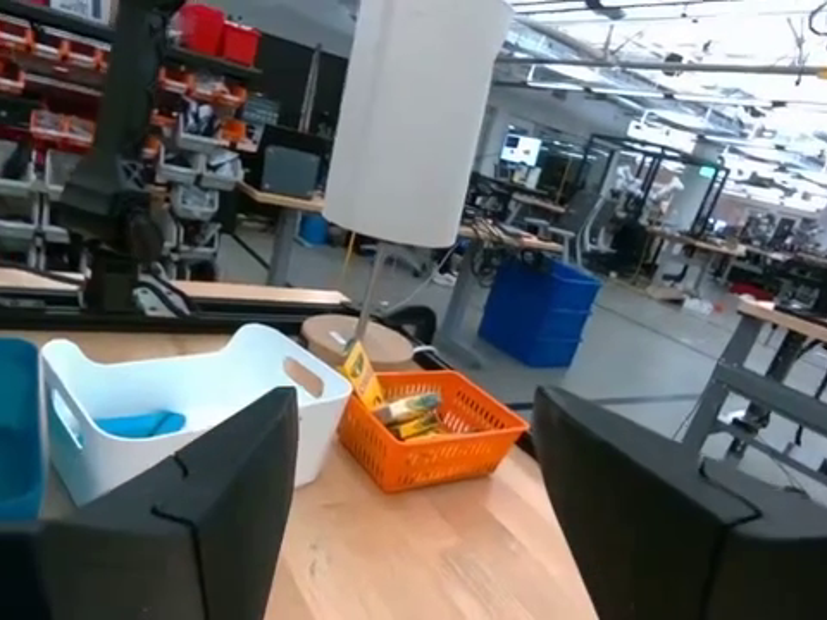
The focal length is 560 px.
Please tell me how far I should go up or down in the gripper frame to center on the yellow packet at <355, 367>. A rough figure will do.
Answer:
For the arm to point straight at the yellow packet at <355, 367>, its up/down shift in the gripper's own frame is 16 centimetres down.
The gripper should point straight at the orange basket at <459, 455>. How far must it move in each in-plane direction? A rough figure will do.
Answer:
To face the orange basket at <459, 455> head-on, the hand should translate 7 centimetres to the right and 22 centimetres down.
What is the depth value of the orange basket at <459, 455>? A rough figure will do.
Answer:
In camera coordinates, the orange basket at <459, 455> has a depth of 47 centimetres.
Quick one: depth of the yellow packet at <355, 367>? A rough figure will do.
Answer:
From where the picture was taken, the yellow packet at <355, 367> is about 49 centimetres away.
